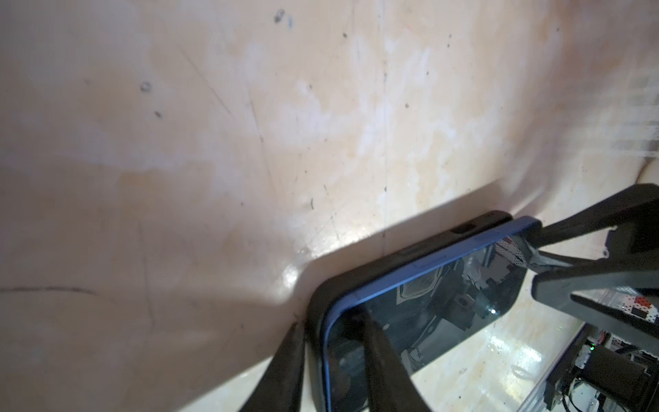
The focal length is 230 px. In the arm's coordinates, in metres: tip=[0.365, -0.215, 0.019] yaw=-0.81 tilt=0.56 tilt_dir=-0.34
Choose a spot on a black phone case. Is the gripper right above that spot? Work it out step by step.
Black phone case: pixel (318, 310)
Going straight down, the gripper lands at: (331, 336)
Gap right in the image ≈ -0.005 m
Gap up in the image ≈ 0.011 m
Image right, in the arm's axes = (cos(yaw), sin(yaw)) = (cos(-0.81), sin(-0.81)) = (0.689, -0.724)
Image up, in the arm's axes = (-sin(yaw), cos(yaw)) = (0.724, 0.689)
Move = gap right · image right + gap up · image up = -0.005 · (0.689, -0.724) + 0.011 · (0.724, 0.689) = (0.005, 0.011) m
Target = tip + move = (0.365, -0.215) + (0.005, 0.011) = (0.370, -0.204) m
Length of the move = √(0.005² + 0.011²) = 0.012 m
Lined up (within 0.02 m)? 0.012 < 0.02, so yes
